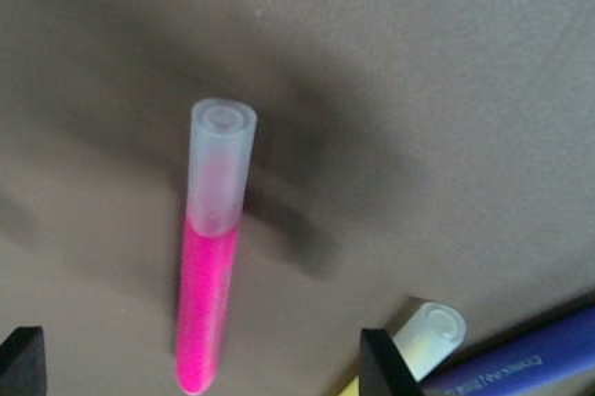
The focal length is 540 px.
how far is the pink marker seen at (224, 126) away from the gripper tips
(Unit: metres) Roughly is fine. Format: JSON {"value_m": 0.08}
